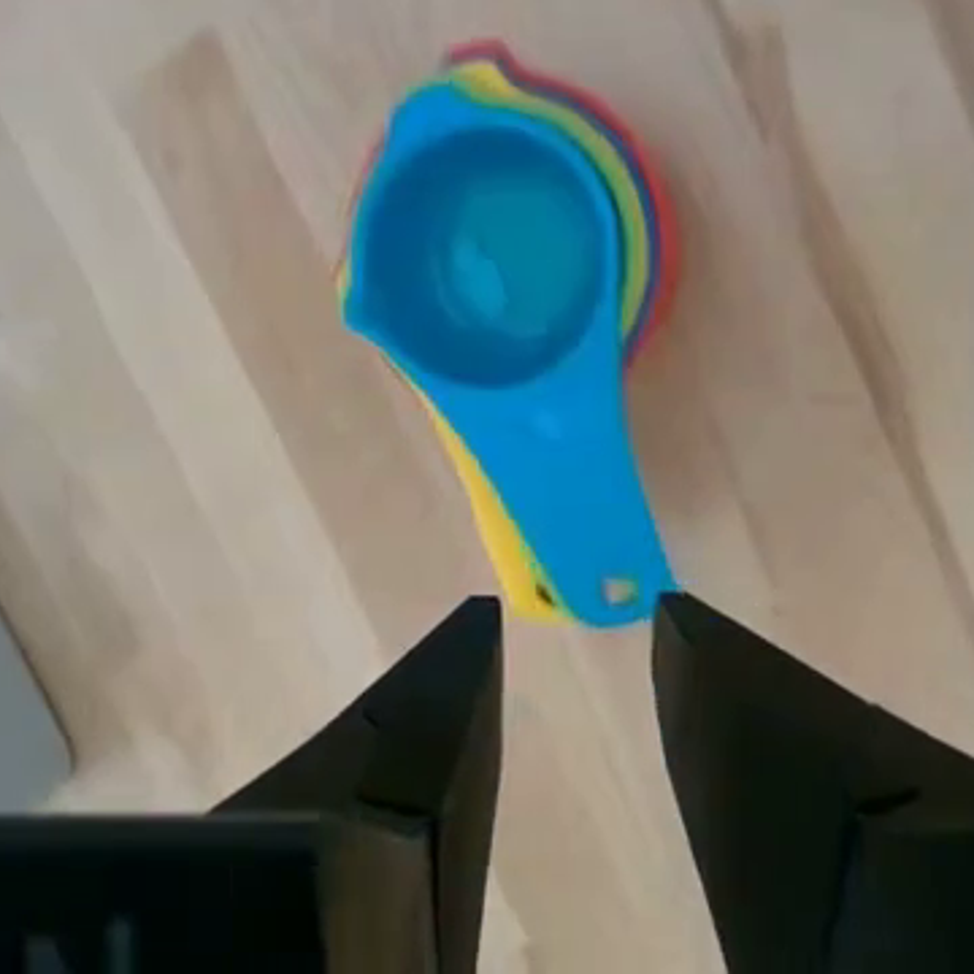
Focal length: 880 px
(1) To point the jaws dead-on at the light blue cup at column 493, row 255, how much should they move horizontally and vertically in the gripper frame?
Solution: Left: 0.5 inches / up: 1.5 inches
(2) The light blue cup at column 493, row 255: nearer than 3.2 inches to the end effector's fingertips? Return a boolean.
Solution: False
